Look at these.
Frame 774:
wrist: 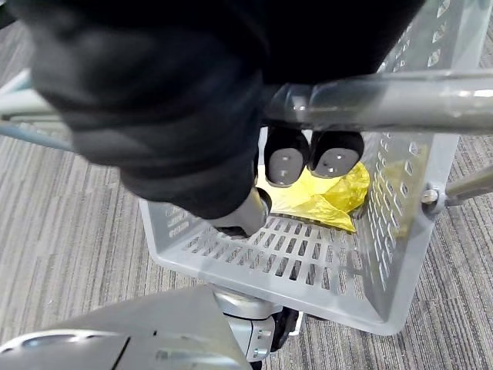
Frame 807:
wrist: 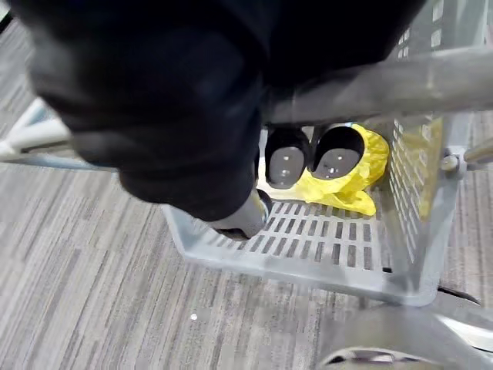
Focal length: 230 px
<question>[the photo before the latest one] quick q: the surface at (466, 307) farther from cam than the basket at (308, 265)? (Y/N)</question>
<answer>Y</answer>
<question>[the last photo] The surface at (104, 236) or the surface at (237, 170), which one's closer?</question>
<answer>surface at (237, 170)</answer>
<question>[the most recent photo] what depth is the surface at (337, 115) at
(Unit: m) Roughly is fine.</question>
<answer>0.07</answer>
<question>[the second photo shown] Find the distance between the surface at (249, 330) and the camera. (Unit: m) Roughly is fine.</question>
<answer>0.58</answer>
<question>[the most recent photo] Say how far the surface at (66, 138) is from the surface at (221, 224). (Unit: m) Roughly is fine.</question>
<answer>0.07</answer>
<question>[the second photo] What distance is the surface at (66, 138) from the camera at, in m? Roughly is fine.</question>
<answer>0.09</answer>
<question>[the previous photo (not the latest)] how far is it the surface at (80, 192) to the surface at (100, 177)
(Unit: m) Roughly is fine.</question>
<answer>0.09</answer>
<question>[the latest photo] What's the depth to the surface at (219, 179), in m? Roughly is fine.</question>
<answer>0.07</answer>
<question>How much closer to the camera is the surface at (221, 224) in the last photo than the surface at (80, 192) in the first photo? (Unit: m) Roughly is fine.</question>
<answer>0.83</answer>
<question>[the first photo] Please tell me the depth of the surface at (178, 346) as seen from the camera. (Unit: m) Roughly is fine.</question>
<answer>0.11</answer>
